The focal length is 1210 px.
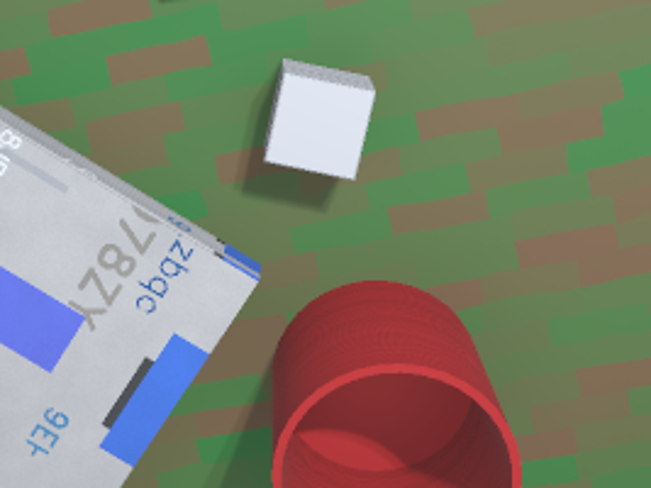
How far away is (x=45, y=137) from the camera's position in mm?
438

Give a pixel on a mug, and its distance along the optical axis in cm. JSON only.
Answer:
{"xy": [393, 440], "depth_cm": 48.2}

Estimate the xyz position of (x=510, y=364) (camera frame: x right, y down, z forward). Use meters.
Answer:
(0.070, 0.045, 0.479)

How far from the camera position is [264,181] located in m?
0.452

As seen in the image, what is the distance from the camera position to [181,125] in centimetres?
44.4

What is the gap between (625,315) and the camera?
474 millimetres

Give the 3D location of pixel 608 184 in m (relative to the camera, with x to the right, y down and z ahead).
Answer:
(0.103, -0.022, 0.458)

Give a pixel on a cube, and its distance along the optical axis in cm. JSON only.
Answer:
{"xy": [318, 120], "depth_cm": 41.3}

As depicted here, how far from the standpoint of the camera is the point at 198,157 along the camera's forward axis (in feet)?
1.470

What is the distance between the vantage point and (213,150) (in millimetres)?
447

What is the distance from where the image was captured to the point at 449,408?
479 millimetres

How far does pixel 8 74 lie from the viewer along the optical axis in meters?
0.435
